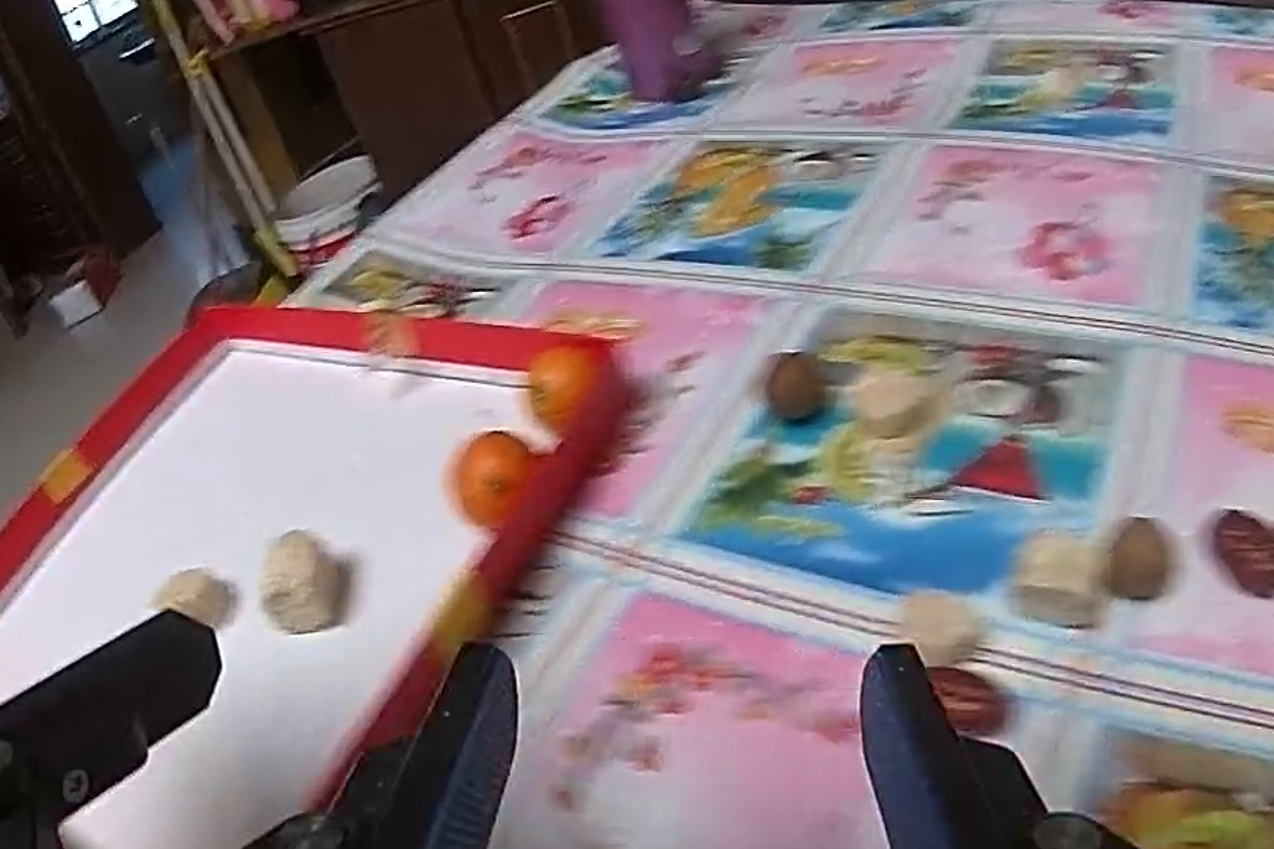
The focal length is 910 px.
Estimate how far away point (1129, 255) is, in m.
0.334
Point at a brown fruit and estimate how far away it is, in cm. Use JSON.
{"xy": [1248, 547], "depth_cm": 22.0}
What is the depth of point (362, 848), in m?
0.076
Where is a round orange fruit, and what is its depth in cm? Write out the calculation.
Pixel: (497, 461)
Opposite edges: (465, 516), (510, 433)
Size in the image = √((510 − 465)² + (516 − 433)²) = 94 px
Physical size ≈ 3.1 cm
Distance = focal length × physical size / size in the image = 910 × 3.1 / 94 = 30.0 cm
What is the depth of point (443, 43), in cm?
146.4
